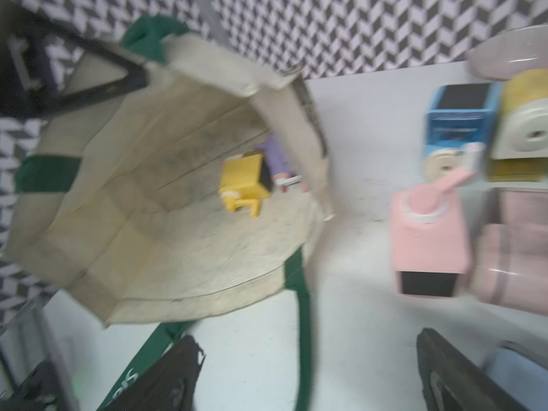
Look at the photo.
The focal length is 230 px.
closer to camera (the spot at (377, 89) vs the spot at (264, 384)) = spot at (264, 384)
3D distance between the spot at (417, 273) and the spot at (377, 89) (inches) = 15.5
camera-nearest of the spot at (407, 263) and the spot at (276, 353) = spot at (407, 263)
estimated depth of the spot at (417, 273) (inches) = 6.7
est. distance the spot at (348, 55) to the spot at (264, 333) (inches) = 22.0
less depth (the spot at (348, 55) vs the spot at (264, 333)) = spot at (264, 333)
